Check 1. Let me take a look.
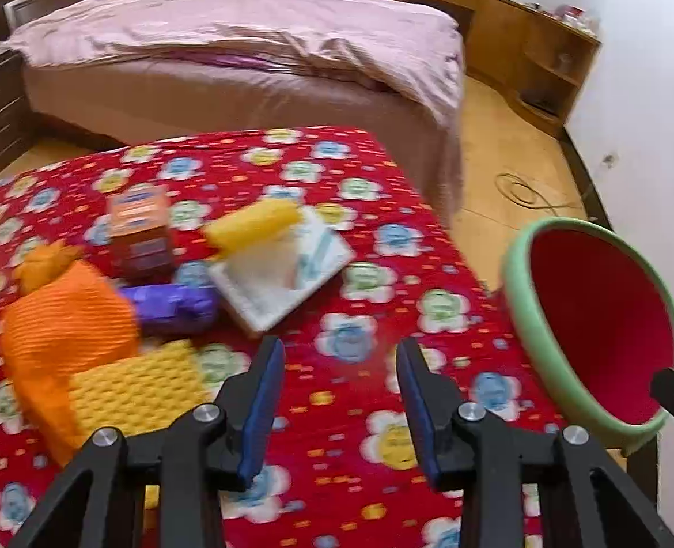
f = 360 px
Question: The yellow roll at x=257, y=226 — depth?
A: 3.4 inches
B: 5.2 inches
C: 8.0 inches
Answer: C

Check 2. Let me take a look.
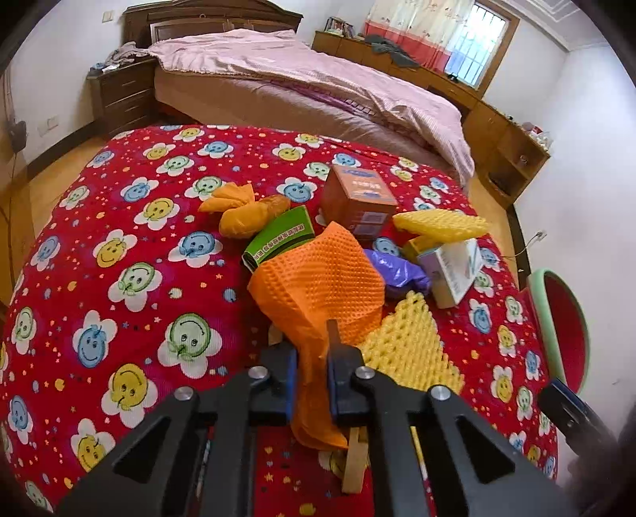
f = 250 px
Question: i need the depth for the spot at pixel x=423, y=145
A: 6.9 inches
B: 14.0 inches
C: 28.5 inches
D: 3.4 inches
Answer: C

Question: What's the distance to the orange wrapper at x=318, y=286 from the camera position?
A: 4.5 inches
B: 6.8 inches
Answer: A

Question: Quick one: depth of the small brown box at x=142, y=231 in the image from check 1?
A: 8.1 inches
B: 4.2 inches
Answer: A

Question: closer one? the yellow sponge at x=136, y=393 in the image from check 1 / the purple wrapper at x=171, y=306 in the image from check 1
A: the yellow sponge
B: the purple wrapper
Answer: A

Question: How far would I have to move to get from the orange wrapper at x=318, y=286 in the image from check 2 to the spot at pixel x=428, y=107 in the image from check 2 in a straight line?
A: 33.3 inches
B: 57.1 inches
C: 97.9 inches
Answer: B

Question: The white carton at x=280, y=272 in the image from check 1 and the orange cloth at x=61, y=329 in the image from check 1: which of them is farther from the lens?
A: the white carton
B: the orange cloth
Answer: A

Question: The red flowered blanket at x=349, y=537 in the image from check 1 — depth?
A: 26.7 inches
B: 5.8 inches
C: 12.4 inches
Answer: B

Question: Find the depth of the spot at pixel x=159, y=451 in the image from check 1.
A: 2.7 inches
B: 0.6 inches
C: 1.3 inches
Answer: A

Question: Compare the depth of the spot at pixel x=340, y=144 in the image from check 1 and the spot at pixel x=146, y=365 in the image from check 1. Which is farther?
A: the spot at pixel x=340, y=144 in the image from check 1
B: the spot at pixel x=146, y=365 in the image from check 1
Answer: A

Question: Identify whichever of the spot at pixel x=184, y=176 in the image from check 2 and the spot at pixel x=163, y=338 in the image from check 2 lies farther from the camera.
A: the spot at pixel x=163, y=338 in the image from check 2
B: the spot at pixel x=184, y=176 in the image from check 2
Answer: B

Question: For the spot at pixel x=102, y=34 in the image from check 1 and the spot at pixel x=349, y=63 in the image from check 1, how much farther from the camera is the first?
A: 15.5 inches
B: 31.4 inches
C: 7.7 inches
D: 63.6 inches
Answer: C

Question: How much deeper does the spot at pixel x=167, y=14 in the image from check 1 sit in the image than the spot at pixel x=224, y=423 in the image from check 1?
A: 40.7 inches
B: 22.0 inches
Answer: A

